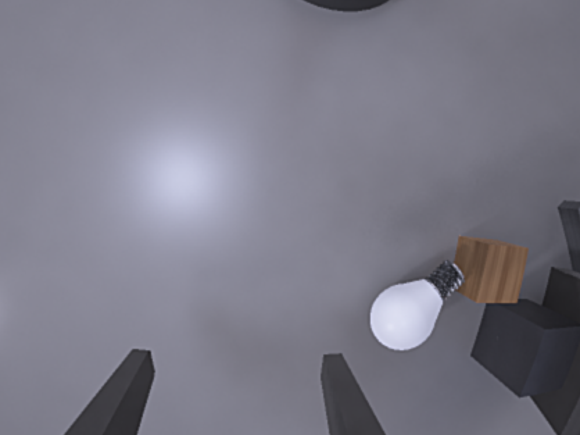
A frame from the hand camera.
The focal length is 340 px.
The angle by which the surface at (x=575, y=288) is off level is 73°.
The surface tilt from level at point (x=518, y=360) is 90°.
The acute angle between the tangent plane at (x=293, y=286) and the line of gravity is 90°.
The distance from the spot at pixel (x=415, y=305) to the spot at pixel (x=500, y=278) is 2 inches.
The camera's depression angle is 83°.
